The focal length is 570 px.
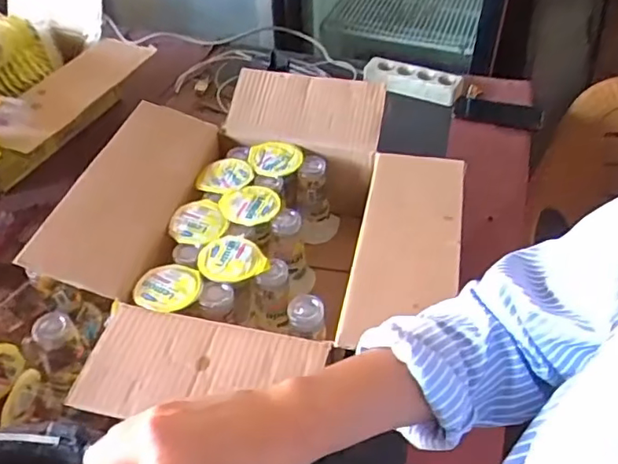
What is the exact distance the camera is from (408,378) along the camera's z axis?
0.339 meters

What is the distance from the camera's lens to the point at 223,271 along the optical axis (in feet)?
2.120

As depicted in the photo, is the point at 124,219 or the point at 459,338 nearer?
the point at 459,338

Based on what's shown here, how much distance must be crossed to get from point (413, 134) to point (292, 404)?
1008 millimetres

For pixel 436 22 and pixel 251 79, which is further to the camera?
pixel 436 22

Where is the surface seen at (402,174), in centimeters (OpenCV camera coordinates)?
(12.6, -7.8, 76.9)

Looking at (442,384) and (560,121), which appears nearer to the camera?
(442,384)

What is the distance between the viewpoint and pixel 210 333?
0.577 metres

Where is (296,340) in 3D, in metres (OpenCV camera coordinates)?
(-0.012, 0.111, 0.576)

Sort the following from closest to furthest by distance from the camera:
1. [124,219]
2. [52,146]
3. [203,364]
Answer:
[203,364], [124,219], [52,146]

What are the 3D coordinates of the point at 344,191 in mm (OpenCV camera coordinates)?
(54, -62, 863)

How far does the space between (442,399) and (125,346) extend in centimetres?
34.6

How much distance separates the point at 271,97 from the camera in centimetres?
89.2

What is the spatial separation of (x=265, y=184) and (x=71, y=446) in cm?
43.8

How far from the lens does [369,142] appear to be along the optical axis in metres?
0.829

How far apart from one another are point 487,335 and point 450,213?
37.0 cm

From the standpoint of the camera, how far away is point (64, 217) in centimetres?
64.2

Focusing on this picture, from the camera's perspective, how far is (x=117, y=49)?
1.005 meters

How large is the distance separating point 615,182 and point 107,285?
45.00 inches

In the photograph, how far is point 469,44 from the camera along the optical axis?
1.513m

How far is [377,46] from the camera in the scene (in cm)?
161.9

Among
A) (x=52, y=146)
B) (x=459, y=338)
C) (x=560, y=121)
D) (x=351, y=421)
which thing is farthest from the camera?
(x=560, y=121)

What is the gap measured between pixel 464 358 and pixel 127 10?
1410mm
